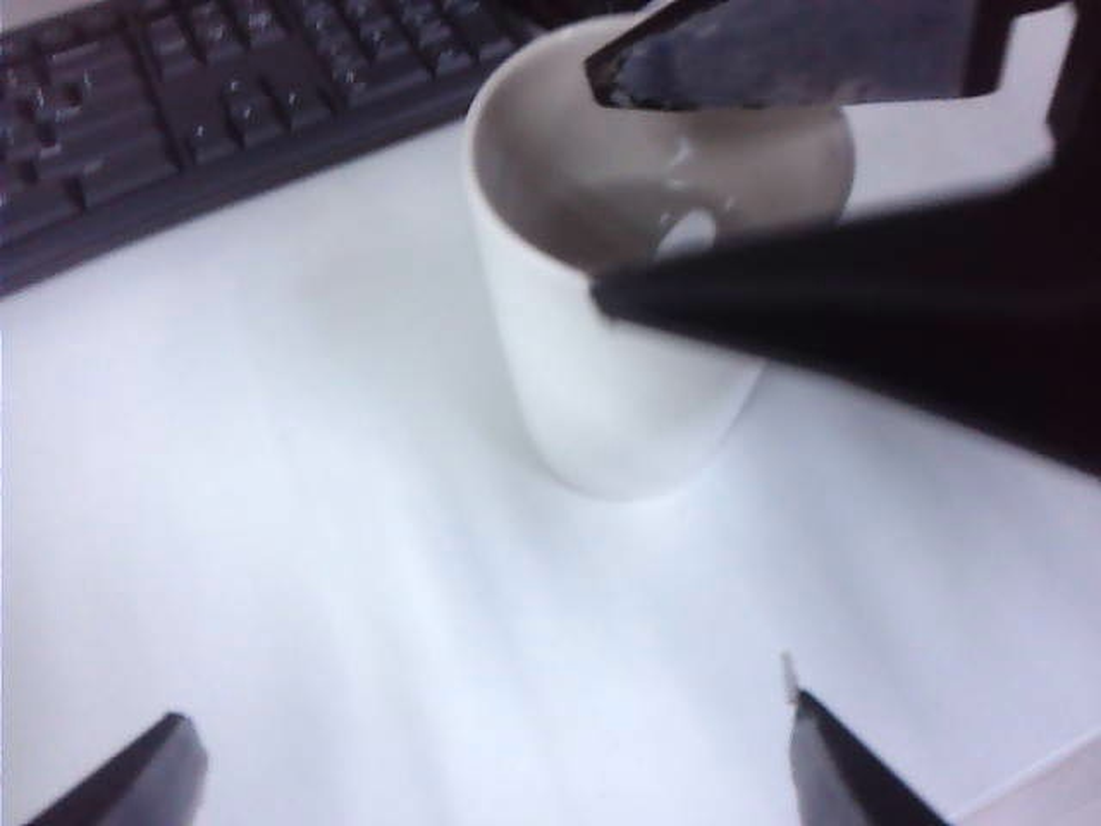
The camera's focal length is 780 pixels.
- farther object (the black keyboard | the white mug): the black keyboard
